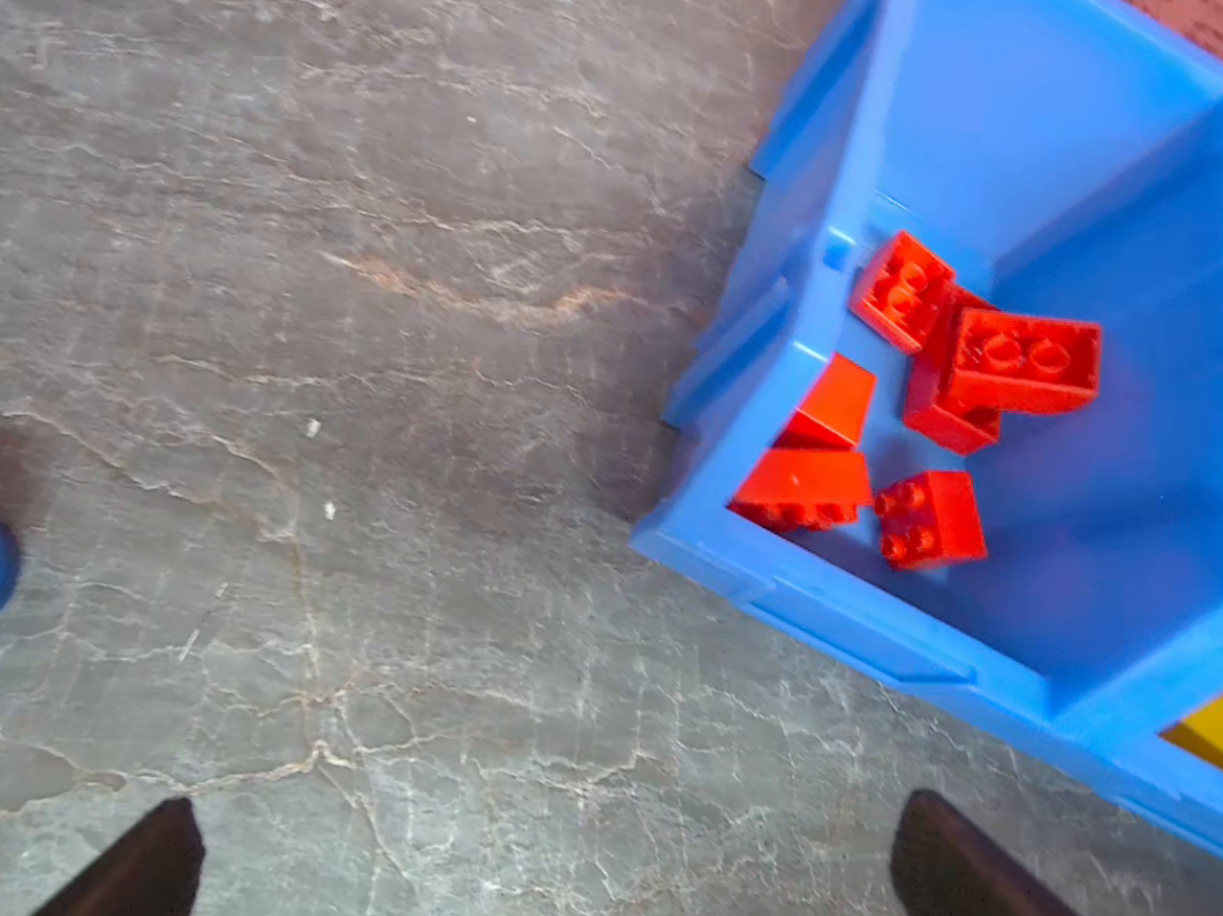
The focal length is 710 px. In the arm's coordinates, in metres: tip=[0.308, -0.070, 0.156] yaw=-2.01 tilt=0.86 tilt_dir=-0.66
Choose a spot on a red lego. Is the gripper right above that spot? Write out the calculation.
Red lego: pixel (927, 509)
Going straight down, the gripper lands at: (425, 773)
Error right in the picture: about 0.183 m
Error up in the picture: about 0.085 m
Picture right, in the arm's axes = (cos(yaw), sin(yaw)) = (cos(-2.01), sin(-2.01)) = (-0.425, -0.905)
Picture up, in the arm's axes = (-sin(yaw), cos(yaw)) = (0.905, -0.425)
Move = error right * picture right + error up * picture up = 0.183 * (-0.425, -0.905) + 0.085 * (0.905, -0.425) = (-0.001, -0.202) m
Target = tip + move = (0.308, -0.070) + (-0.001, -0.202) = (0.307, -0.272) m
Distance to move = sqrt((-0.001)^2 + (-0.202)^2) = 0.202 m
Lined up (within 0.02 m)? 0.202 >= 0.02, so no
